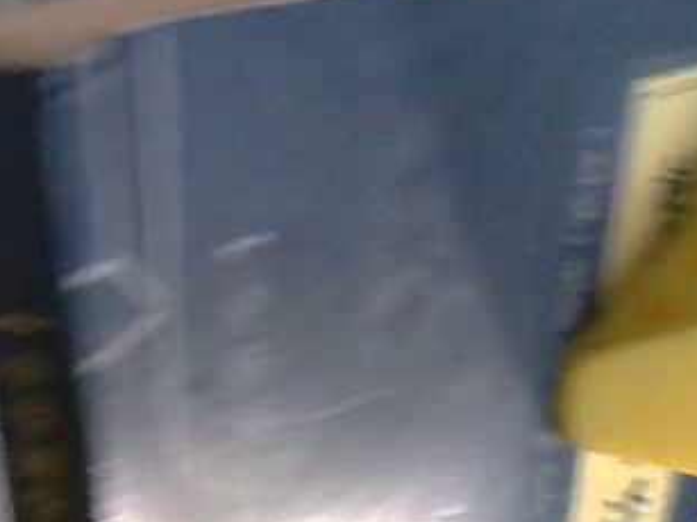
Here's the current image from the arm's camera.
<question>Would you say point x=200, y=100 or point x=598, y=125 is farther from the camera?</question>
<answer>point x=598, y=125</answer>
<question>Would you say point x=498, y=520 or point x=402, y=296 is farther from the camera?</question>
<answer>point x=498, y=520</answer>
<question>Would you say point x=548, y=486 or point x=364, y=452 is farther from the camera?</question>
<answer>point x=548, y=486</answer>
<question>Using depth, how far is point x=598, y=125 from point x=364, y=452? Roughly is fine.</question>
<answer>47 millimeters</answer>
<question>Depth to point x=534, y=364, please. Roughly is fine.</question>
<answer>114 millimeters</answer>
